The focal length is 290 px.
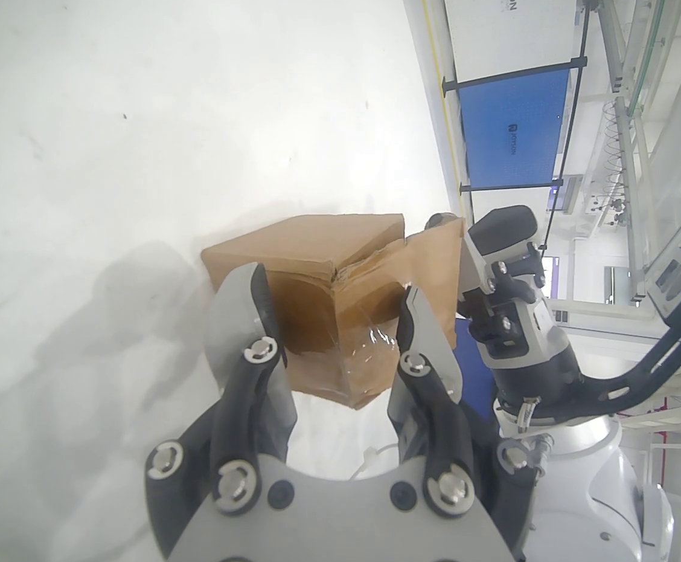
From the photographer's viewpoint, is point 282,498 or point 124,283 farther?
point 124,283

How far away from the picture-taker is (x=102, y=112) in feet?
0.355

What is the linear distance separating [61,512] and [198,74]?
199 millimetres

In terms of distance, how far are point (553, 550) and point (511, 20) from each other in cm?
332.0

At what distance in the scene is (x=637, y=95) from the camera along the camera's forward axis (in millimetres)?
4471

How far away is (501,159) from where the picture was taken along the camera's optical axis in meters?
3.438

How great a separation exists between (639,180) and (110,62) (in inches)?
320.61

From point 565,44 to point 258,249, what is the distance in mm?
3389

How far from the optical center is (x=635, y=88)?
4422 millimetres

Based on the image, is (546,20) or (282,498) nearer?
(282,498)

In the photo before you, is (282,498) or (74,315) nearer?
(282,498)

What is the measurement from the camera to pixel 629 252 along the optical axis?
5528 mm

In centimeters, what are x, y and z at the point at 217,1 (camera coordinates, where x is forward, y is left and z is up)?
(14.4, 6.3, 14.2)

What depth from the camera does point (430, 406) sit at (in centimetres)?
7.3

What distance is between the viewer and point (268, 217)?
189 mm

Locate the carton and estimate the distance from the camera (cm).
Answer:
(308, 260), 11.0 cm

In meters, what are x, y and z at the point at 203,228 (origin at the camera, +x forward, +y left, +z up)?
(0.150, 0.070, 0.027)

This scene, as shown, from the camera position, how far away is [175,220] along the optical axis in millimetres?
137
